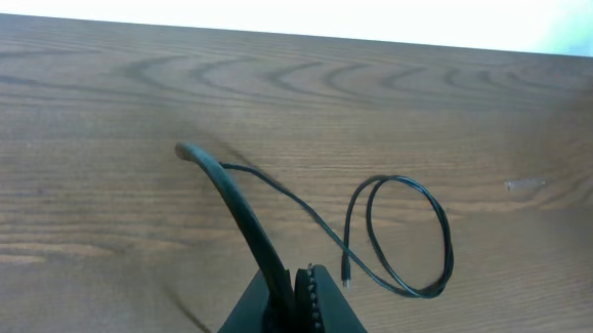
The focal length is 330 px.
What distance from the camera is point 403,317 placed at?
1.257 feet

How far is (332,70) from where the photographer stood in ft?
1.814

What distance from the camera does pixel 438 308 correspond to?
399 millimetres

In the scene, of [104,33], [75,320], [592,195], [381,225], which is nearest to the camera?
[75,320]

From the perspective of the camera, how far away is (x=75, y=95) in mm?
418

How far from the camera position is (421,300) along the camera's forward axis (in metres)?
0.398

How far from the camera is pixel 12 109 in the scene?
389 mm

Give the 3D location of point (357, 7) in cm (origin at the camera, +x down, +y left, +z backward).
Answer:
(-26.4, -10.2, -55.2)

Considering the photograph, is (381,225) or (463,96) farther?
(463,96)

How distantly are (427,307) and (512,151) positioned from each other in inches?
13.03

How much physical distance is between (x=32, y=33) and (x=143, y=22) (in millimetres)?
145

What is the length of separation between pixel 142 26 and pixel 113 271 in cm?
36.4

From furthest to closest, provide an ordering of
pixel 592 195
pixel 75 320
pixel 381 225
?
pixel 592 195, pixel 381 225, pixel 75 320

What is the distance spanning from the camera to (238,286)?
35.6cm

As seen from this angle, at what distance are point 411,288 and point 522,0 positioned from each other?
562 mm

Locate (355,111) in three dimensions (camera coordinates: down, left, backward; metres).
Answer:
(-0.086, -0.092, -0.521)

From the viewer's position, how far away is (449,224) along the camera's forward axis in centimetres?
46.0

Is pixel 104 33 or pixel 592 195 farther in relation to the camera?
pixel 592 195

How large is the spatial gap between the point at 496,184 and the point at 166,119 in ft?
1.628

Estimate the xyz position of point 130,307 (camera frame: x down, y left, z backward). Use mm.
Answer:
(138, 163, -322)

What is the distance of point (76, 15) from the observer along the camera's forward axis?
1.559 feet

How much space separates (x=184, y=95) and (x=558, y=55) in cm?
82.1

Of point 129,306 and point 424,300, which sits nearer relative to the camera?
point 129,306
